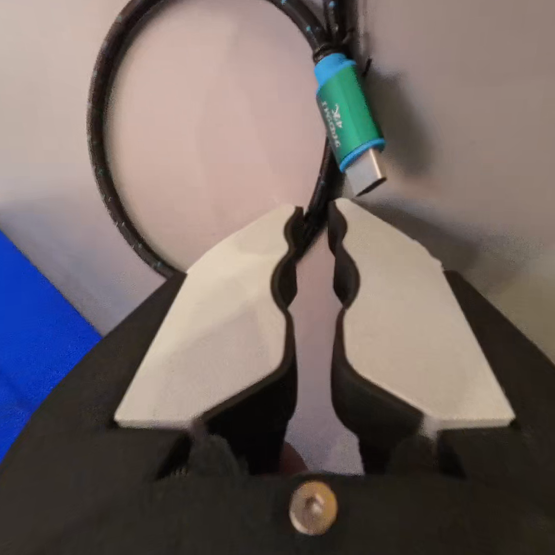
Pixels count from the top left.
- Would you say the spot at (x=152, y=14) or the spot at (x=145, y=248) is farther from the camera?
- the spot at (x=145, y=248)
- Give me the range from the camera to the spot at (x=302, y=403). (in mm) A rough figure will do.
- 180 mm
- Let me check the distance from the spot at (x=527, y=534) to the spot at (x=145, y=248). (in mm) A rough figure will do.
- 179 mm
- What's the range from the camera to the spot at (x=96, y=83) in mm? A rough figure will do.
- 174 mm
